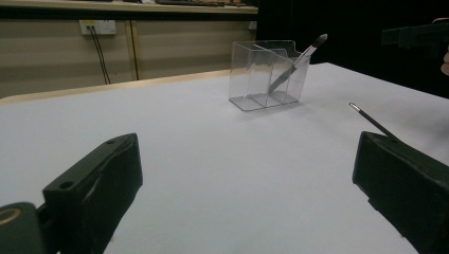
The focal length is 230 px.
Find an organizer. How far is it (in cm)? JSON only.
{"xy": [267, 78], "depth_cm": 36.5}
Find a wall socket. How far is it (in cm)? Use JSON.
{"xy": [103, 25], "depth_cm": 125.9}
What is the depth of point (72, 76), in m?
1.298
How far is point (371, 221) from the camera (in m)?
0.207
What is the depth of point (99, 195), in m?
0.065
